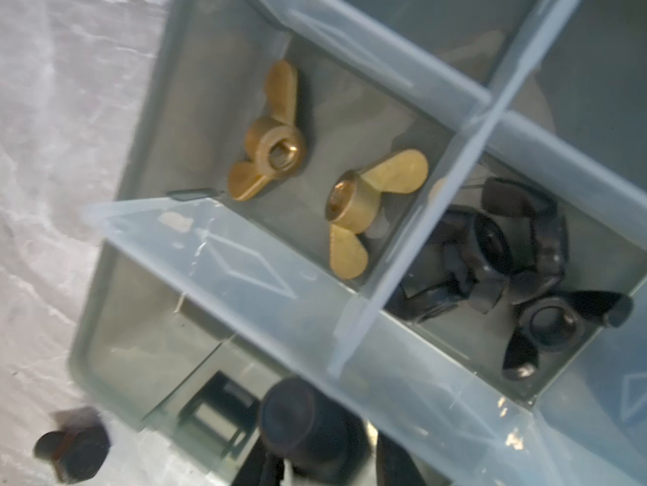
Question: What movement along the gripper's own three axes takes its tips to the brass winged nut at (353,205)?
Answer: right by 10 mm, up by 53 mm, forward by 40 mm

